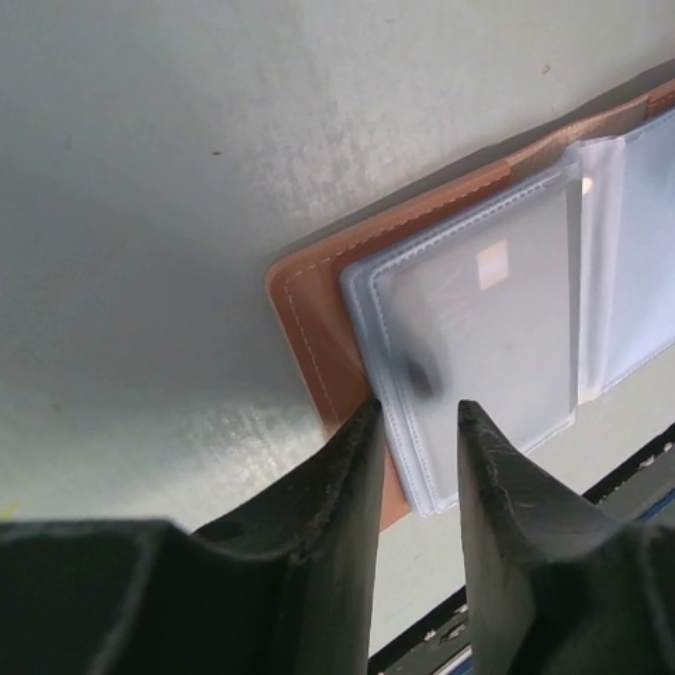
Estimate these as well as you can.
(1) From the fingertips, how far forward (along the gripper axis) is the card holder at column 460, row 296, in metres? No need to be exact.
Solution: 0.02 m.
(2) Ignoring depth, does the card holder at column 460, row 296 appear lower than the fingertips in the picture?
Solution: No.
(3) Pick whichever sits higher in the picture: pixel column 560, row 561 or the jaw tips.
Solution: The jaw tips.
